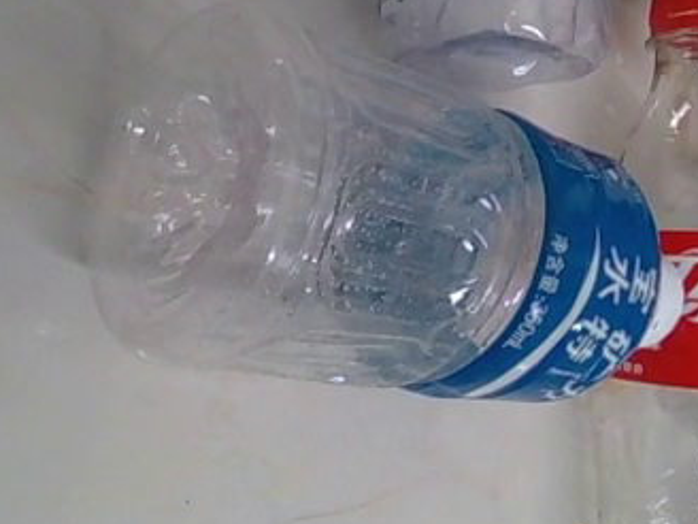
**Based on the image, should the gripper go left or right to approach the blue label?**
Right

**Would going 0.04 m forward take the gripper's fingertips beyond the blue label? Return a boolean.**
False

